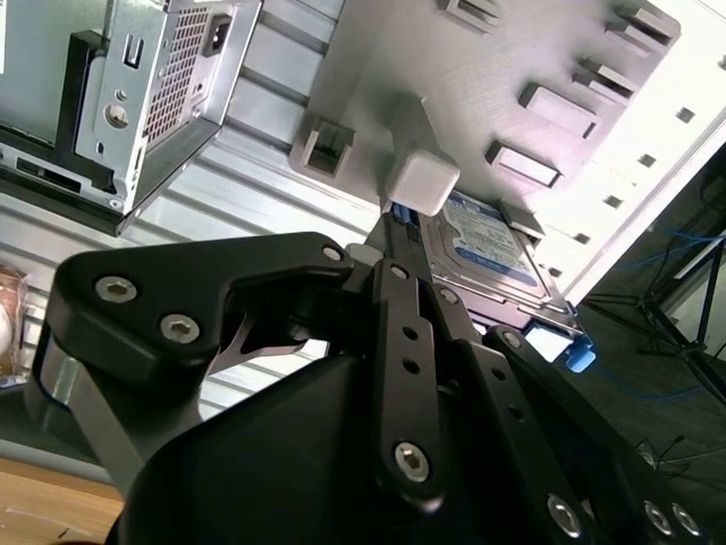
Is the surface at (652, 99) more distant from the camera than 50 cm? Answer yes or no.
No
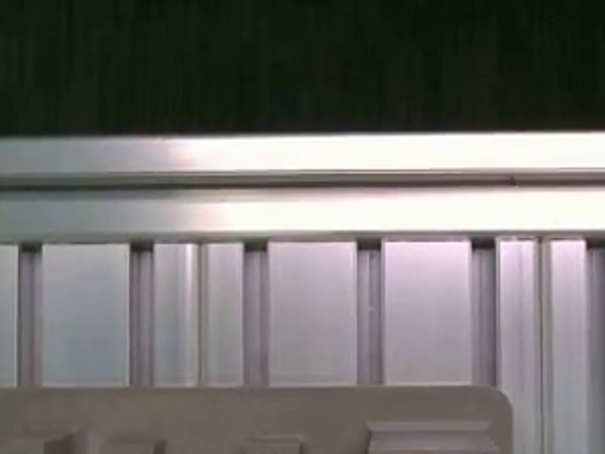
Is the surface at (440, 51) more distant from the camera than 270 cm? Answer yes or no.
No
